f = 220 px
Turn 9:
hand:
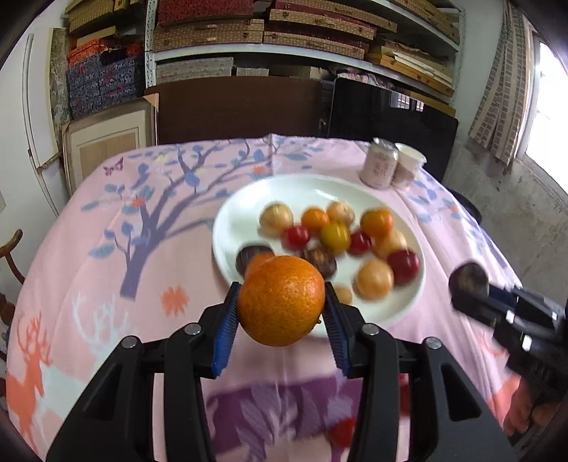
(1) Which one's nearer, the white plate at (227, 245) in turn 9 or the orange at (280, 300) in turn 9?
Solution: The orange
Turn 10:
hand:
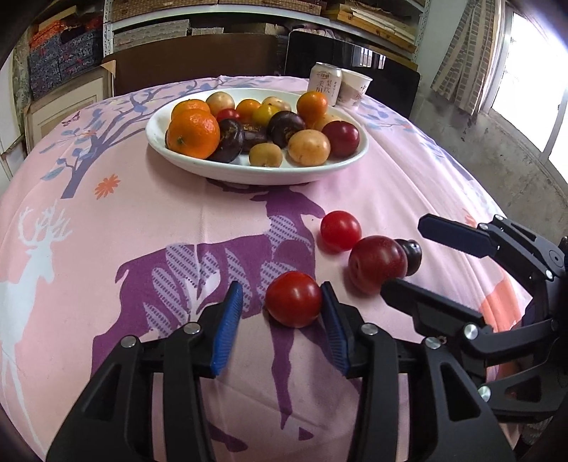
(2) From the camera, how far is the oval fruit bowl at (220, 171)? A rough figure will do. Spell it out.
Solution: Fourteen centimetres
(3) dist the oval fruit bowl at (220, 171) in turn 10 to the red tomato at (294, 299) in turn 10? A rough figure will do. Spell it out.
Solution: Ten centimetres
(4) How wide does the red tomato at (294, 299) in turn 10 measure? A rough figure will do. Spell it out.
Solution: Three centimetres
